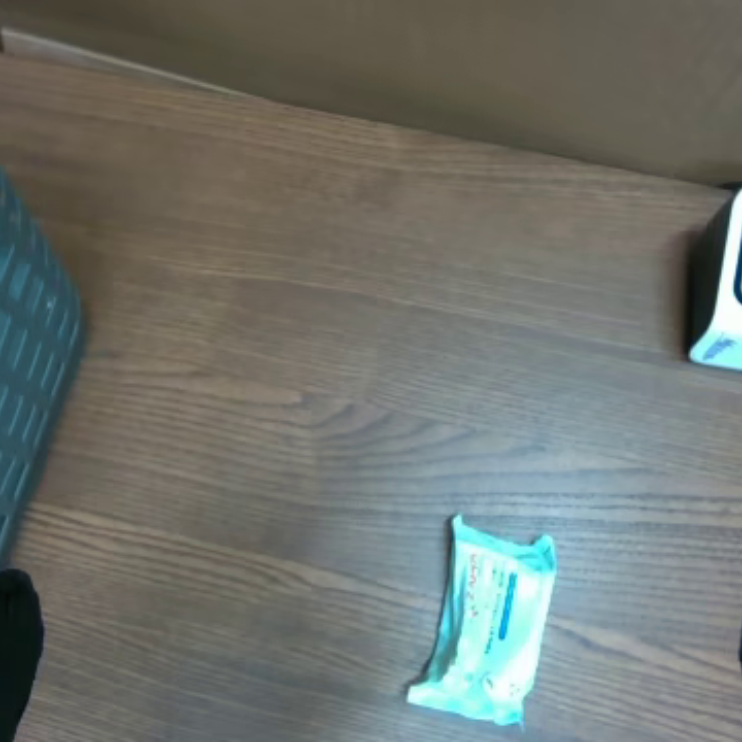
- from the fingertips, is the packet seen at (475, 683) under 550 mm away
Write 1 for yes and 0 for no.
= 1
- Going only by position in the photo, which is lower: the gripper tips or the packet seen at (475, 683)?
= the packet seen at (475, 683)
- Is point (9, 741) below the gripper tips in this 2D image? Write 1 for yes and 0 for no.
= 1
